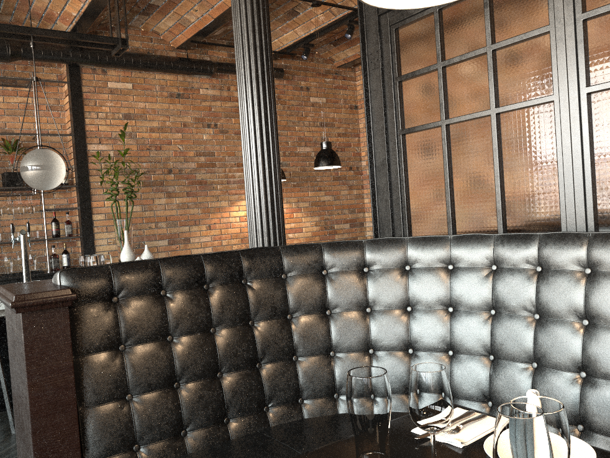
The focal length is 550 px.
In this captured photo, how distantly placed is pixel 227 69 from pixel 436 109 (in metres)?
4.58

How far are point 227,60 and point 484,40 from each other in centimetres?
509

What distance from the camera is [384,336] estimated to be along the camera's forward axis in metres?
2.33

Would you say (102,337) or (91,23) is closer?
(102,337)

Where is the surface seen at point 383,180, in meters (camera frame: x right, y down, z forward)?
(0.47, -0.29, 3.32)

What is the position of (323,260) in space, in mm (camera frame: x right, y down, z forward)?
(83, 138, 2409)

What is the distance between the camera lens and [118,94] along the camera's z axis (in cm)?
642

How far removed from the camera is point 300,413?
2.27 m

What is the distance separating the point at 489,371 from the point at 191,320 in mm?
1164

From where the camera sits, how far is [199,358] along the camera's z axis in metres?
2.11

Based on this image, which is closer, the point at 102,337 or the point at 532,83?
the point at 102,337

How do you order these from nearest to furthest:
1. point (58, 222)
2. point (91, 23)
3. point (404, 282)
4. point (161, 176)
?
1. point (404, 282)
2. point (91, 23)
3. point (58, 222)
4. point (161, 176)

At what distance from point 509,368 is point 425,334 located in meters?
0.35

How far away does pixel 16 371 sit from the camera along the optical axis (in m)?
1.91

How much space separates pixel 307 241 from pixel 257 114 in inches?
201

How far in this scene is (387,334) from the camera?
2.32m

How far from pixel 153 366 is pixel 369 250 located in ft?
3.30

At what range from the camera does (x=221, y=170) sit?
23.5 ft

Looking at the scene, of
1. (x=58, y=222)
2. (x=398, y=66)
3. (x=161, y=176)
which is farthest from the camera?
(x=161, y=176)

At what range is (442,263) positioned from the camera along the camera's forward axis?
2294 millimetres

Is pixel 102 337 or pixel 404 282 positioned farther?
pixel 404 282

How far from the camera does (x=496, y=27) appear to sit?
2615 mm

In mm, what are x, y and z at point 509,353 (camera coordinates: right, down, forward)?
(763, 467, 2060)
